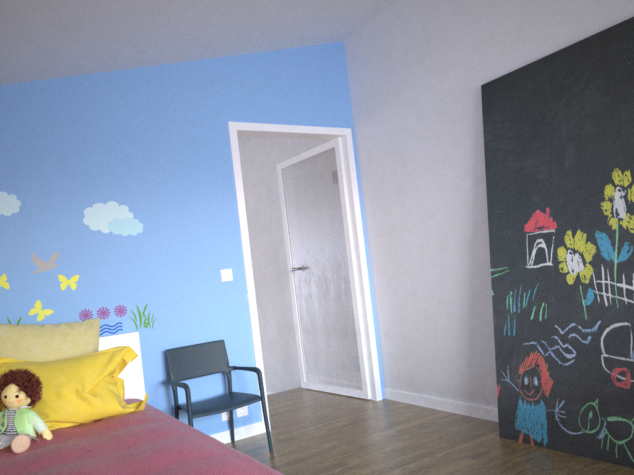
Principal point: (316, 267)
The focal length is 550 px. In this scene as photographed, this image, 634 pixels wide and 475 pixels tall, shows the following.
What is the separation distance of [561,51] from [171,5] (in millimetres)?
1964

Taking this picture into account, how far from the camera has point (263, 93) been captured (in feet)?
12.8

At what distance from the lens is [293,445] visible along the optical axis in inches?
132

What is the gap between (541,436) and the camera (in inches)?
112

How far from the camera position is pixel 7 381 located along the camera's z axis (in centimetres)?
227

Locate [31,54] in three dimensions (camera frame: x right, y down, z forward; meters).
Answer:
(-1.44, -1.08, 2.76)

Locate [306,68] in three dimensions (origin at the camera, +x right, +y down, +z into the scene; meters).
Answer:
(-0.08, -1.49, 4.11)

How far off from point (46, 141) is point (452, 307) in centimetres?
266

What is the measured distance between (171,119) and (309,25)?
112 cm

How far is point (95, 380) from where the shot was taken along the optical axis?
2.53 m

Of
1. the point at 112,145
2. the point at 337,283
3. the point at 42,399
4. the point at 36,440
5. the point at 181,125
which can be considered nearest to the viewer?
the point at 36,440

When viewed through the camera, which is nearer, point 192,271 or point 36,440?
point 36,440

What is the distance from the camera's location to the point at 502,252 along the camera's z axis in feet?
10.0

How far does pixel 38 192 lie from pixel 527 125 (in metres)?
2.72

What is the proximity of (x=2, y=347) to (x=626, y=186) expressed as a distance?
119 inches

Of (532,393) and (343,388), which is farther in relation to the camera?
(343,388)

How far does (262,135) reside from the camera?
3.99 meters

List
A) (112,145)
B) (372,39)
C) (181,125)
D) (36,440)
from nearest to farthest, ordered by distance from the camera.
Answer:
(36,440) → (112,145) → (181,125) → (372,39)

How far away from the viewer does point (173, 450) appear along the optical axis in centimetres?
191

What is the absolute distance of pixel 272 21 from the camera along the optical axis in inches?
134

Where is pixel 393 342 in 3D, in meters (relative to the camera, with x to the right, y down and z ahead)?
(0.58, 0.57, 4.14)

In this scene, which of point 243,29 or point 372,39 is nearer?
point 243,29

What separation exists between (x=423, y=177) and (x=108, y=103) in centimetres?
206
